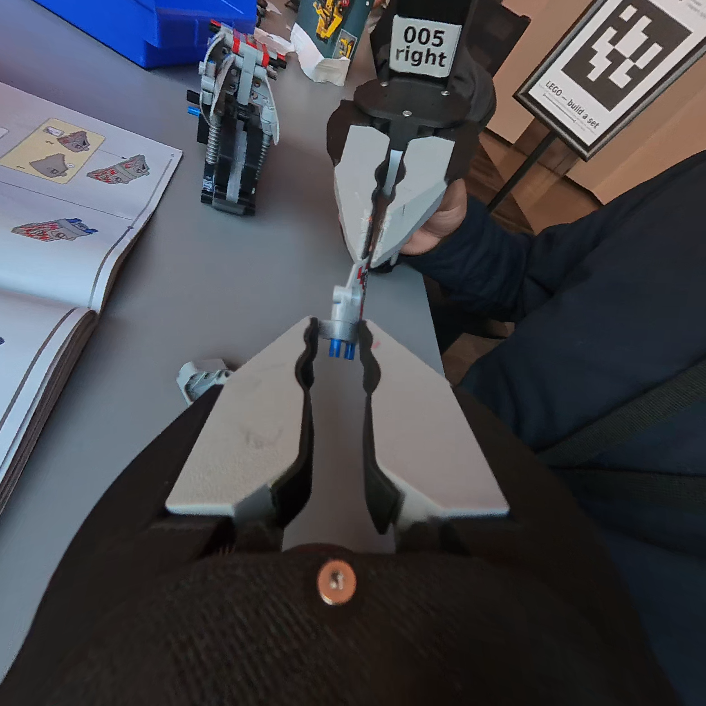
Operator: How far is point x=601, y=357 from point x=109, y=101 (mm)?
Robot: 438 millimeters
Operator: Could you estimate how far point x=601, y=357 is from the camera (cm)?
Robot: 23.1 centimeters
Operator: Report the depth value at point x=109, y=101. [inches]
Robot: 10.7 inches
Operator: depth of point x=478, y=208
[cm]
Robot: 31.2 centimeters
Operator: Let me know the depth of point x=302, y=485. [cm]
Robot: 7.4 centimeters
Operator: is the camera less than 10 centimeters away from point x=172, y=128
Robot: no
